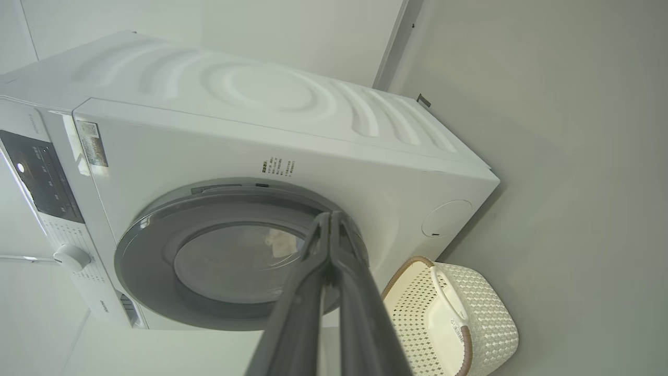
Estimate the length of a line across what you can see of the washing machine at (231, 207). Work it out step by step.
Real size ≈ 68.7 cm
Edge pixels: (205, 328), (264, 62)
Size in pixels = √((264 - 205)² + (328 - 62)²) = 272 px
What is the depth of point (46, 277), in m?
1.210
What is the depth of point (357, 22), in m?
0.839
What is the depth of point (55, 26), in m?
0.686
